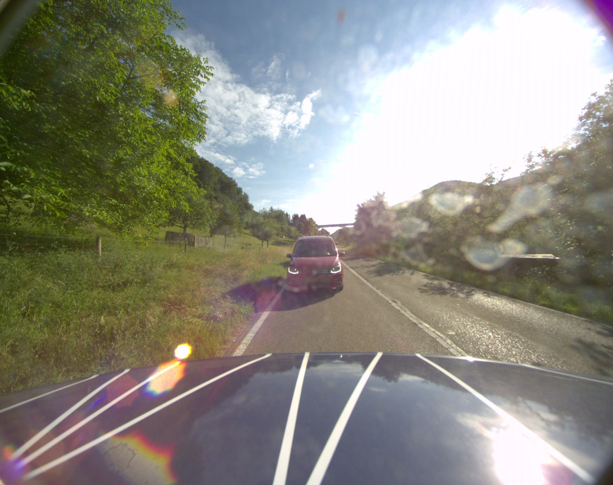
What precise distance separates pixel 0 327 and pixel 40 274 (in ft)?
7.47

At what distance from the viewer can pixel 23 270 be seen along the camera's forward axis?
4760mm

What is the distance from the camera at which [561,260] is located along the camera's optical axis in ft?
20.8

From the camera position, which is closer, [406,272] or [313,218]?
[406,272]

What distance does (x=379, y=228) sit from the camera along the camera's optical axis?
24.1 meters

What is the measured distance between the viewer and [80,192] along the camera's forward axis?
6.63 metres

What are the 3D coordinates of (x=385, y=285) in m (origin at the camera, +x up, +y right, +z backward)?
(-1.48, 2.86, -7.95)

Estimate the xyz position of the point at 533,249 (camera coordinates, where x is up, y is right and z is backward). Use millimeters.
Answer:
(-456, 21262, -20263)

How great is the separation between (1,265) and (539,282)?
1511 cm

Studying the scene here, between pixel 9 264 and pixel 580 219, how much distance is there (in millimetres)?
13099

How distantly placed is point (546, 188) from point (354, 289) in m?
6.96

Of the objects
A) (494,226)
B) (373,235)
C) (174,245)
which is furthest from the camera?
(373,235)

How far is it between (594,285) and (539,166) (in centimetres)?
435

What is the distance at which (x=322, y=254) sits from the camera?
8.35 m

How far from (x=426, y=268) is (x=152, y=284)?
11395mm

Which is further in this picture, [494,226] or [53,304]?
[494,226]

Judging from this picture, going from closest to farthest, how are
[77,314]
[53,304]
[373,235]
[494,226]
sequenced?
[77,314] < [53,304] < [494,226] < [373,235]

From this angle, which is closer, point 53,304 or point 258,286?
point 53,304

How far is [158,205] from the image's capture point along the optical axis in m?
7.40

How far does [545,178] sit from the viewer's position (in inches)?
330

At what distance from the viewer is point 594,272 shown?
5.82 meters

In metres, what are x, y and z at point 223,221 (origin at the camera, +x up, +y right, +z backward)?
(2.53, -9.22, -23.58)

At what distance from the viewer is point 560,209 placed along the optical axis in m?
6.52
